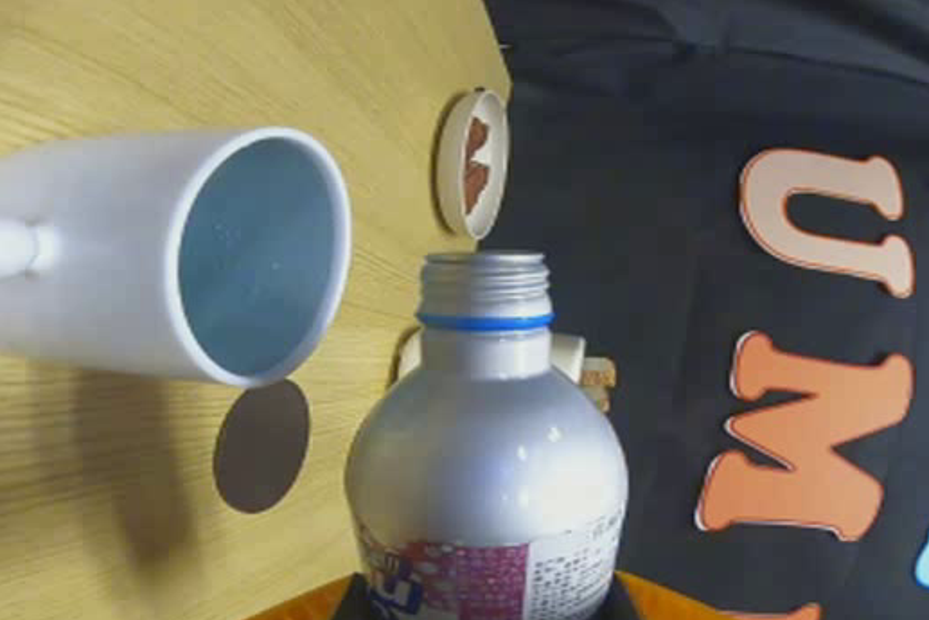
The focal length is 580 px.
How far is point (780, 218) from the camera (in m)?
0.613
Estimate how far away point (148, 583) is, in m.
0.210
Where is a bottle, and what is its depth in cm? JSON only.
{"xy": [484, 482], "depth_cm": 10.5}
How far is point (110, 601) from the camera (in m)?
0.185
